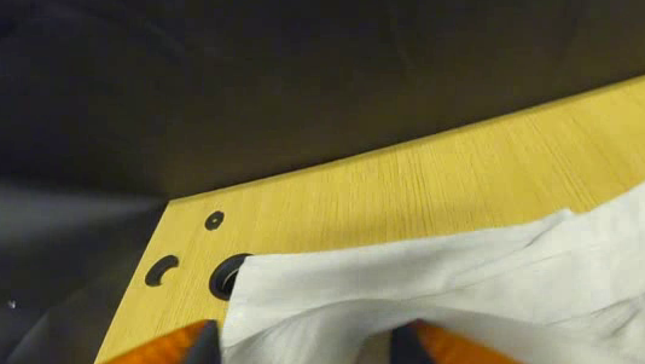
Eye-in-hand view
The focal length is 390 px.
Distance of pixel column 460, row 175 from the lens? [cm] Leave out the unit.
33.9
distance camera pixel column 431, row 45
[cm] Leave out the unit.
24.7
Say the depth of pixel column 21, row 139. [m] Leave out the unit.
0.304
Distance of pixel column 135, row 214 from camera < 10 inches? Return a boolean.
False
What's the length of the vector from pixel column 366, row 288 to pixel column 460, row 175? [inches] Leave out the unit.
5.6
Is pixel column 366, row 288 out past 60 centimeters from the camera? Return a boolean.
False
